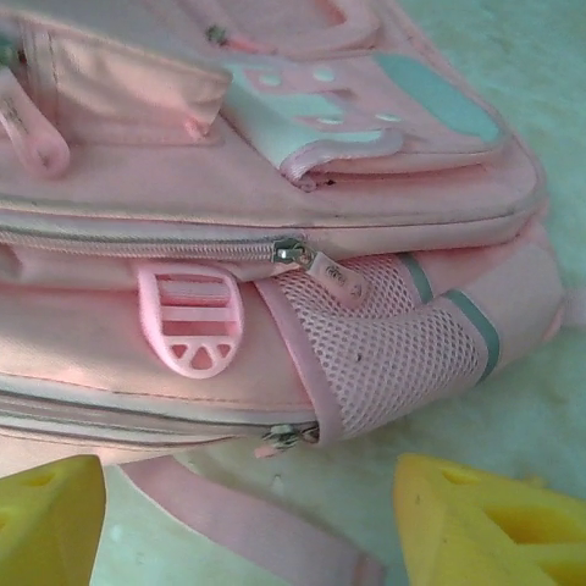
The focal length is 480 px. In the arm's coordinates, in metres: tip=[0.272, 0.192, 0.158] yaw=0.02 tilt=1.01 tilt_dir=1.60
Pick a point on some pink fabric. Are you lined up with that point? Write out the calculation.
Pink fabric: pixel (255, 530)
Going straight down, the gripper lands at: (251, 547)
Gap right in the image ≈ 0.002 m
Gap up in the image ≈ 0.007 m
Image right, in the arm's axes = (cos(yaw), sin(yaw)) = (cos(0.02), sin(0.02)) = (1.000, 0.020)
Image up, in the arm's axes = (-sin(yaw), cos(yaw)) = (-0.020, 1.000)
Move = gap right · image right + gap up · image up = 0.002 · (1.000, 0.020) + 0.007 · (-0.020, 1.000) = (0.002, 0.007) m
Goal = tip + move = (0.272, 0.192) + (0.002, 0.007) = (0.274, 0.199) m
Length of the move = √(0.002² + 0.007²) = 0.007 m
Lined up (within 0.02 m)? 0.007 < 0.02, so yes
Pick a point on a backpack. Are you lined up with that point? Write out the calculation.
Backpack: pixel (164, 228)
Going straight down, the gripper lands at: (251, 547)
Gap right in the image ≈ -0.027 m
Gap up in the image ≈ 0.082 m
Image right, in the arm's axes = (cos(yaw), sin(yaw)) = (cos(0.02), sin(0.02)) = (1.000, 0.020)
Image up, in the arm's axes = (-sin(yaw), cos(yaw)) = (-0.020, 1.000)
Move = gap right · image right + gap up · image up = -0.027 · (1.000, 0.020) + 0.082 · (-0.020, 1.000) = (-0.029, 0.081) m
Goal = tip + move = (0.272, 0.192) + (-0.029, 0.081) = (0.243, 0.273) m
Length of the move = √((-0.029)² + 0.081²) = 0.086 m
Lined up (within 0.02 m)? 0.086 ≥ 0.02, so no
